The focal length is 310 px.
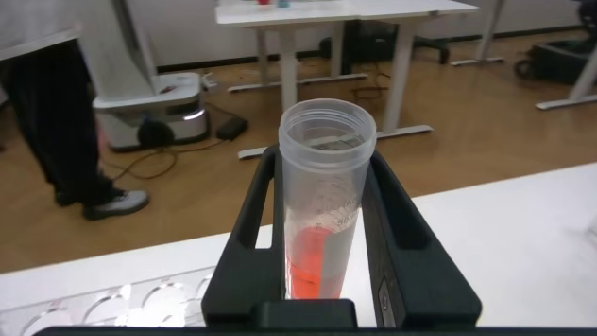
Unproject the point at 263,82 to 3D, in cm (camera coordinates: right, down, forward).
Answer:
(-28.5, -68.5, 245.1)

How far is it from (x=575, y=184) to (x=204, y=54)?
304.9cm

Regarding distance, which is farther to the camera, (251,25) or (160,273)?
(251,25)

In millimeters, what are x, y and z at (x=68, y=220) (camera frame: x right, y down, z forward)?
(-1023, 231, 1334)

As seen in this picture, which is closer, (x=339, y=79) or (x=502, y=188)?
(x=502, y=188)

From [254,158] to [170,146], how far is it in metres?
0.534

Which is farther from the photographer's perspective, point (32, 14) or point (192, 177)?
point (192, 177)

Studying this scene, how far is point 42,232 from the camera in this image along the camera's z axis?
1.276 metres

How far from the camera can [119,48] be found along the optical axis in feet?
4.889

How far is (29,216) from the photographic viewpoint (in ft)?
4.443

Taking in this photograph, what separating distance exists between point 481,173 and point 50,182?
1995mm

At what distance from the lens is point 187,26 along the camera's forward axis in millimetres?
2759

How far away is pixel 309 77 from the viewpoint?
267.1 centimetres

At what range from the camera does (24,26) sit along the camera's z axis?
82.7 cm

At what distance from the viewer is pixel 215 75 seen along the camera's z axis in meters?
2.760

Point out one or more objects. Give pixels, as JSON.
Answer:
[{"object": "clear test tube", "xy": [324, 202]}]

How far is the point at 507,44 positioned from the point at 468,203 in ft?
12.713

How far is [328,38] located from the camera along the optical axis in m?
3.006
